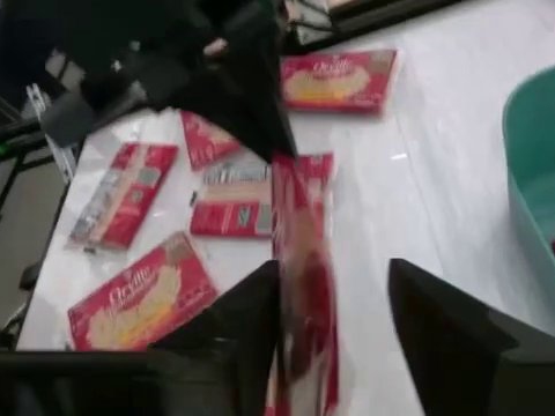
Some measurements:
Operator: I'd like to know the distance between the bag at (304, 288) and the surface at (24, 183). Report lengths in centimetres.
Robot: About 275.1 centimetres apart.
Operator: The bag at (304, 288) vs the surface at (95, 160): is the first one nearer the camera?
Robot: yes
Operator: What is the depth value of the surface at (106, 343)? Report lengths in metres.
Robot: I'd estimate 0.392 metres.
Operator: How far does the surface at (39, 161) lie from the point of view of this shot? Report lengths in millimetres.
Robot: Depth: 2445 millimetres.
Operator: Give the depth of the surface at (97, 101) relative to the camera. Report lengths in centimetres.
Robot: I'd estimate 19.2 centimetres.
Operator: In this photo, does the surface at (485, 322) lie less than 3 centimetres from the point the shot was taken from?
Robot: no
